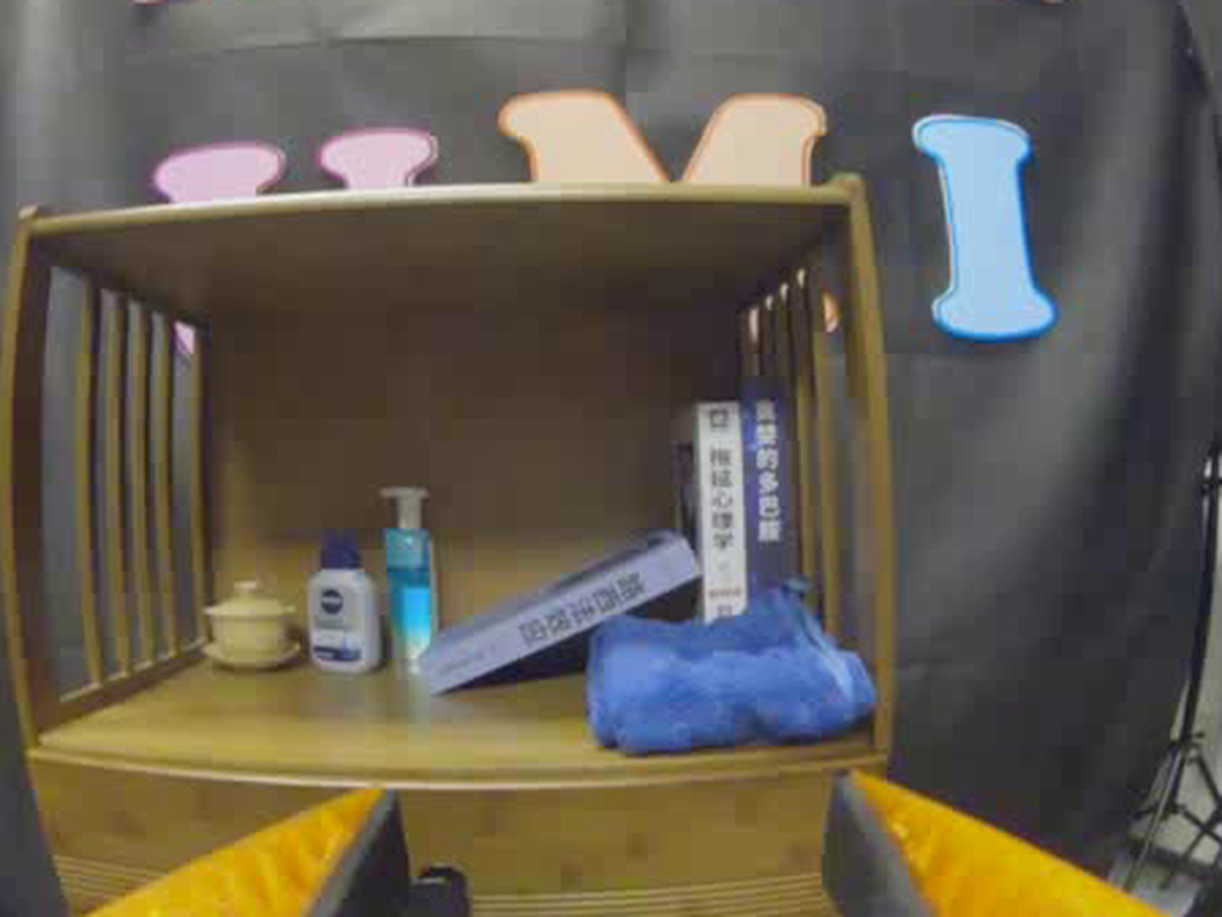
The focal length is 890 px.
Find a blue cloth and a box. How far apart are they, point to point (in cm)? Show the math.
Blue cloth: at (730, 681), depth ≈ 51.6 cm
Box: at (611, 586), depth ≈ 68.6 cm
Offset across the image ≈ 8.3 cm
Depth offset = 68.6 - 51.6 = 17.0 cm
Distance = sqrt(offset across the image^2 + depth offset^2) = sqrt(8.3^2 + 17.0^2) = 18.9 cm
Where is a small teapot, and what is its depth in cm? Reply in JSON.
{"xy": [246, 627], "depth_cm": 73.7}
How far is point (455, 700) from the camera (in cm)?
65.6
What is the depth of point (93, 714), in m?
0.552
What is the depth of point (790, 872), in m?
0.495
